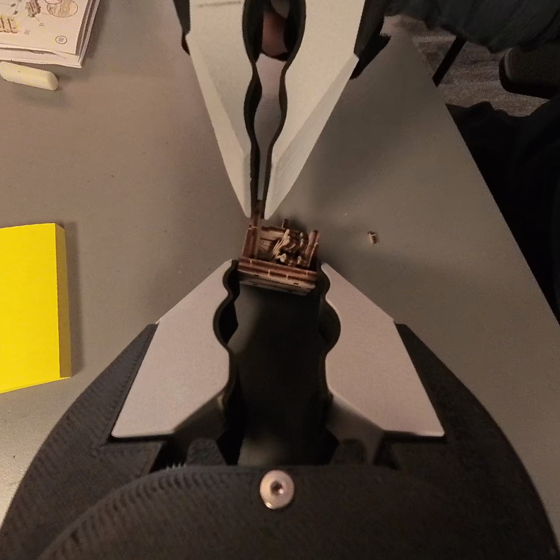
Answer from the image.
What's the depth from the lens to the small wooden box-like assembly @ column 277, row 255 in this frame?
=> 13.3 centimeters
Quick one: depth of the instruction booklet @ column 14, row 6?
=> 18.8 centimeters
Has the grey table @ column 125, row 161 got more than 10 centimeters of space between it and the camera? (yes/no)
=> yes
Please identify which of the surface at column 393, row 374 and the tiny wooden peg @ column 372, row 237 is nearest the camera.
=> the surface at column 393, row 374
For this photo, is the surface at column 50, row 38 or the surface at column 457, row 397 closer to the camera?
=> the surface at column 457, row 397
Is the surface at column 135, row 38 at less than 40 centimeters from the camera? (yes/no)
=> yes
